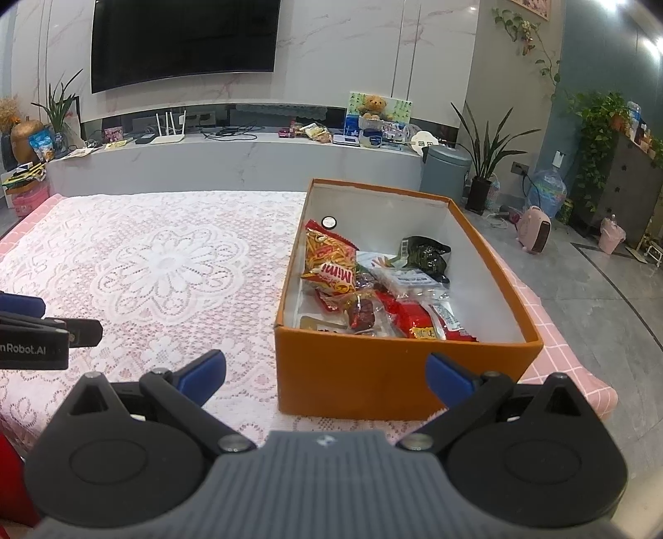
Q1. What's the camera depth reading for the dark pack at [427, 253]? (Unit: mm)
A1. Approximately 418 millimetres.

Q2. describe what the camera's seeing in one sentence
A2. A gripper faces an open box of packaged snacks on a table with a lace cloth, in a room with a wall-mounted TV and plants.

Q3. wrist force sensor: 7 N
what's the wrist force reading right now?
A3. The wrist force sensor reads 7 N.

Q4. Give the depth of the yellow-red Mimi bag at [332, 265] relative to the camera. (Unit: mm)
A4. Approximately 348 millimetres.

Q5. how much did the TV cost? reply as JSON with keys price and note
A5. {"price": null, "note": "can't tell the price from a photo"}

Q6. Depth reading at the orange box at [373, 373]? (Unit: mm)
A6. Approximately 215 millimetres.

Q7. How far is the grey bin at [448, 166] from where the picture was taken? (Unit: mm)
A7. Approximately 1395 millimetres.

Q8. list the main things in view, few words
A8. box, snack packs, lace cloth, TV, plants, router, teddy bear, gripper

